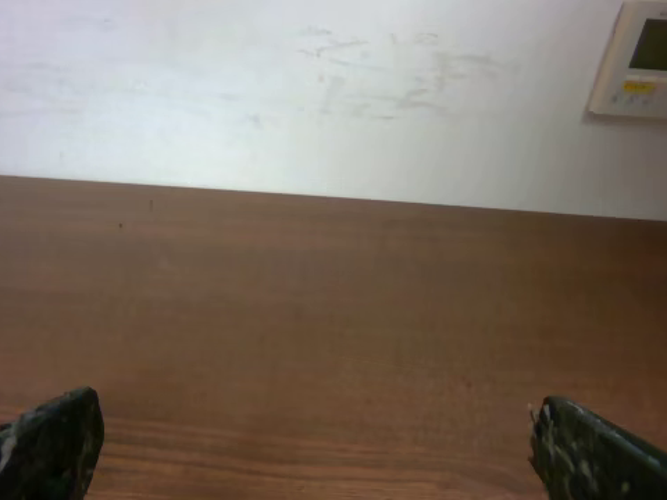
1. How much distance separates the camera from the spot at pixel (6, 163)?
Looks like 60.3 cm.
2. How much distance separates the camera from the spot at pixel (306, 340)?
Looks like 36.7 cm.
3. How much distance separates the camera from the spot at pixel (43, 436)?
Looks like 7.3 cm.
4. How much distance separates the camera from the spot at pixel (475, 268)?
Looks like 49.0 cm.
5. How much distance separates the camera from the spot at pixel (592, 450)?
Looks like 7.7 cm.
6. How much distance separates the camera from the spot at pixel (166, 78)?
Looks like 55.1 cm.
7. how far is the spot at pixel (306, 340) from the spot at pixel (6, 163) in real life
Somewhere around 52.4 cm.
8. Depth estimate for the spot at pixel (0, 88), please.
Approximately 55.5 cm.
